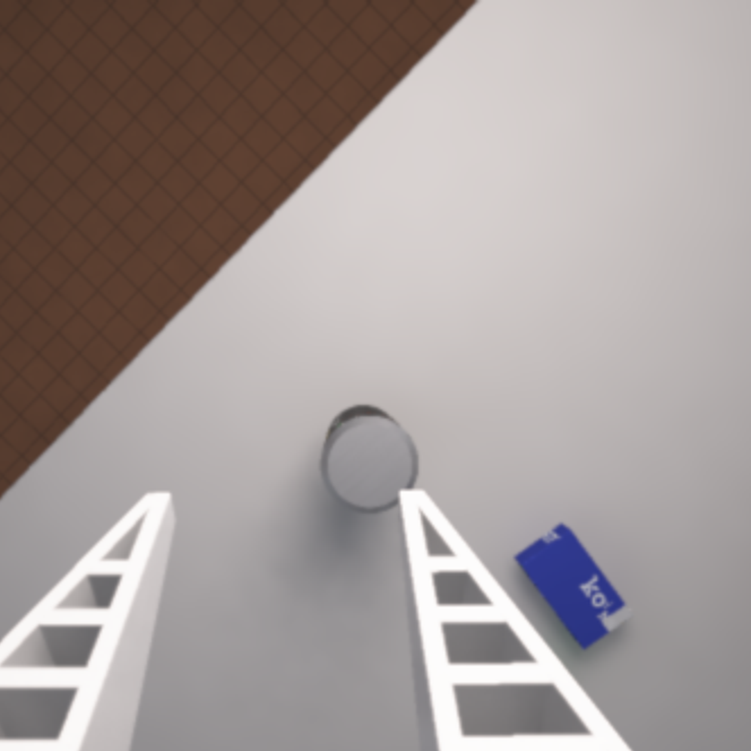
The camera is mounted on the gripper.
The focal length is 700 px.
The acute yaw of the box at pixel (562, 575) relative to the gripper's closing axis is 54 degrees.
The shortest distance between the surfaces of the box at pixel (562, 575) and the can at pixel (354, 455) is 4.4 inches.
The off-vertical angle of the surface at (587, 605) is 90 degrees.
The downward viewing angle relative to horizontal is 87 degrees.
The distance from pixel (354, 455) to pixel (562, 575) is 8.2 inches.
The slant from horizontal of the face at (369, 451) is 0 degrees.
